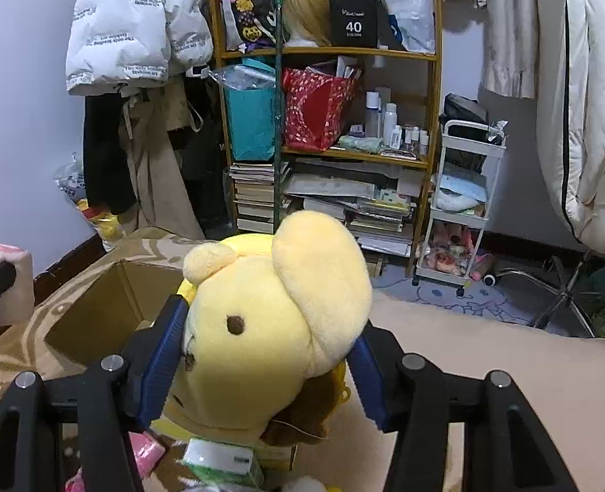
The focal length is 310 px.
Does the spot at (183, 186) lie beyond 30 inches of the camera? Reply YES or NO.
YES

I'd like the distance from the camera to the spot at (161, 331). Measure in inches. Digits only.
3.3

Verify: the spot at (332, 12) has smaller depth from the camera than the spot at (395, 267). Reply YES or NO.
YES

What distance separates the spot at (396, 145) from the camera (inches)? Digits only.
37.3

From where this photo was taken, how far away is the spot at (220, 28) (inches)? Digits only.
30.9

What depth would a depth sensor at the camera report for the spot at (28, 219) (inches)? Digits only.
33.5

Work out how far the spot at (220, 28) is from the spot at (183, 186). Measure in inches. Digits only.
22.6

